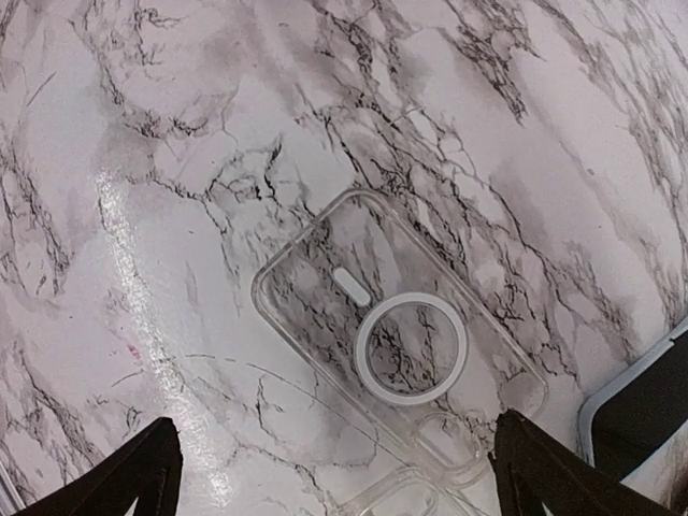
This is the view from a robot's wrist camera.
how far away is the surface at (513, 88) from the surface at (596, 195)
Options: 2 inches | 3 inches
3 inches
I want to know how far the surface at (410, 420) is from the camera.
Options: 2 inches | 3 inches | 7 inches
7 inches
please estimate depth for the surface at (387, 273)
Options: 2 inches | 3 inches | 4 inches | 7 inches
7 inches
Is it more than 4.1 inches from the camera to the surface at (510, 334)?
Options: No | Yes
Yes
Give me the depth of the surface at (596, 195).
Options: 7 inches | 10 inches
7 inches
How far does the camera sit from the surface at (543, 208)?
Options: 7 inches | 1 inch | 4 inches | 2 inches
7 inches
